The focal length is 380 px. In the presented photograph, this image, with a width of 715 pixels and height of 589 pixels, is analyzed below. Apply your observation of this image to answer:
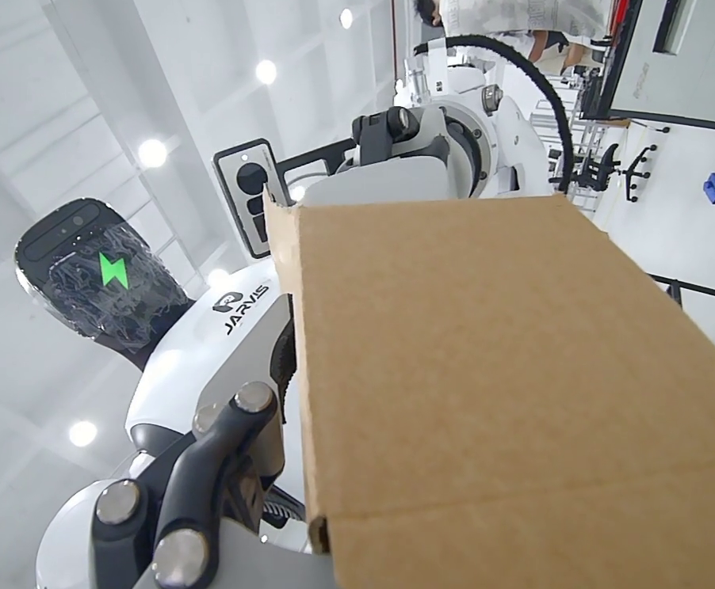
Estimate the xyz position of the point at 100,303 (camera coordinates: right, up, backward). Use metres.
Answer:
(-0.336, -0.013, -0.471)

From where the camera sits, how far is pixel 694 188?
106.92 inches

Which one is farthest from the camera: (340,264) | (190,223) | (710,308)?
(190,223)

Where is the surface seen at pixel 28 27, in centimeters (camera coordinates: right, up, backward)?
(-297.0, 243.2, -312.0)

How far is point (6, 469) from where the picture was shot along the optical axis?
3.618 meters

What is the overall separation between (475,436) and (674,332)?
54mm

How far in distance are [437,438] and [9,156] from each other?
465.9 cm

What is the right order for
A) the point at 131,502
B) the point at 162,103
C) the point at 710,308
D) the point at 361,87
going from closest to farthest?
the point at 131,502
the point at 710,308
the point at 162,103
the point at 361,87

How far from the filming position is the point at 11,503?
3685 mm

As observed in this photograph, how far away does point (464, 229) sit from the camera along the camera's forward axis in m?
0.108

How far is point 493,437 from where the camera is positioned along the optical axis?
6.6cm

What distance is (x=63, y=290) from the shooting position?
0.459m

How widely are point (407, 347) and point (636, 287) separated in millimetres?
61

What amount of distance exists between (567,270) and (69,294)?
558 mm

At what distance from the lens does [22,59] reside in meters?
3.136

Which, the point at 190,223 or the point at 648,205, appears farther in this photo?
the point at 190,223

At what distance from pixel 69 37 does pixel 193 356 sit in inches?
186.08

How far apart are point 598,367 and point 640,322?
1.9 centimetres

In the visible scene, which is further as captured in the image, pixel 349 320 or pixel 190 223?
pixel 190 223

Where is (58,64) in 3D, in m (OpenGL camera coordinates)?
(-2.853, 2.198, -3.363)

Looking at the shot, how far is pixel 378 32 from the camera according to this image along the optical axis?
21.512ft

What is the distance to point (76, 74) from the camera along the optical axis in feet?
11.460

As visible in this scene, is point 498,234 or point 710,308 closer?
point 498,234
